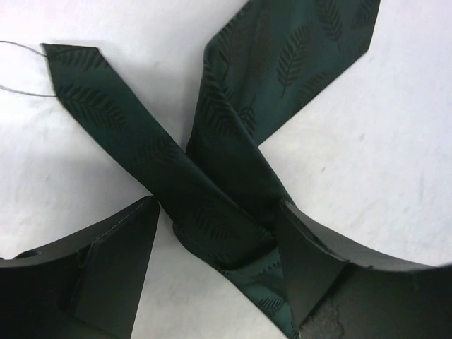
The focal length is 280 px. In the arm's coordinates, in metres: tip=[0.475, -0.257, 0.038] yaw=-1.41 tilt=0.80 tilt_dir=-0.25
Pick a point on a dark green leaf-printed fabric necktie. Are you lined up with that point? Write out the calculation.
Dark green leaf-printed fabric necktie: pixel (281, 49)
Spot straight below the gripper: (211, 201)
Gap right in the image ≈ 0.042 m
Gap up in the image ≈ 0.084 m
Image right, in the arm's axes = (cos(yaw), sin(yaw)) = (cos(-1.41), sin(-1.41)) = (0.160, -0.987)
Image up, in the arm's axes = (-sin(yaw), cos(yaw)) = (0.987, 0.160)
Move = gap right * image right + gap up * image up = 0.042 * (0.160, -0.987) + 0.084 * (0.987, 0.160) = (0.090, -0.028) m
New position = tip + move = (0.475, -0.257) + (0.090, -0.028) = (0.565, -0.285) m
Distance to move = sqrt(0.090^2 + (-0.028)^2) = 0.094 m
Lined up (within 0.02 m)? 0.094 >= 0.02, so no
